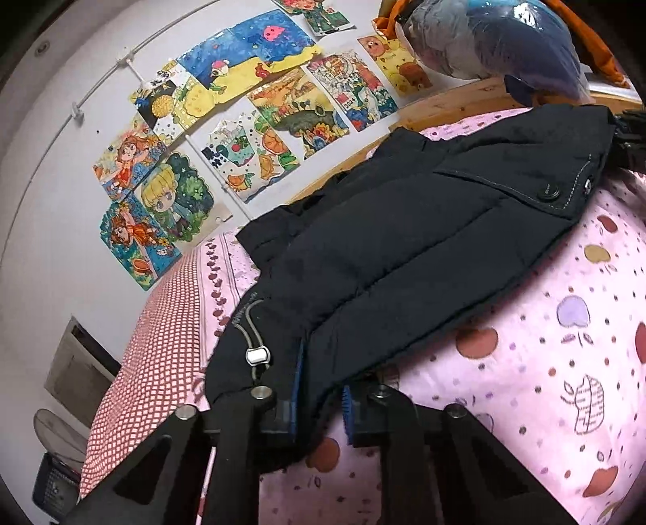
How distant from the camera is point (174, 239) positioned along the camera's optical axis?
0.834 meters

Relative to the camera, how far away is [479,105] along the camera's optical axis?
0.481 meters

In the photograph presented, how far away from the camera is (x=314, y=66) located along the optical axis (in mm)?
732

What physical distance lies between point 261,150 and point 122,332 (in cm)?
103.0

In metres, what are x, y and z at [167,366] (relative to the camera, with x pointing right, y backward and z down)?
(-0.205, -0.274, 0.117)

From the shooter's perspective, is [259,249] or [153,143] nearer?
[259,249]

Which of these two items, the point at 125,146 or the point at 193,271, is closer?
the point at 193,271

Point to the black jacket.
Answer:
(404, 250)

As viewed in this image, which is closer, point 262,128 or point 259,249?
point 259,249

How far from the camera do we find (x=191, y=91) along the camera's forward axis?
2.095 feet

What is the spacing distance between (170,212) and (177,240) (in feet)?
0.367

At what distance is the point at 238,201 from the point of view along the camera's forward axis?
860 millimetres

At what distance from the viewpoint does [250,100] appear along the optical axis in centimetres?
73.0

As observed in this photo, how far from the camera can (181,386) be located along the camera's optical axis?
24.7 centimetres

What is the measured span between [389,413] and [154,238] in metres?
1.017

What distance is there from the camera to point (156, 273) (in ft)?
2.806

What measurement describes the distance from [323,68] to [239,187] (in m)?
0.610

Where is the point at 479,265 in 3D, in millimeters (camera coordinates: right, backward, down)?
(77, -103, -7)
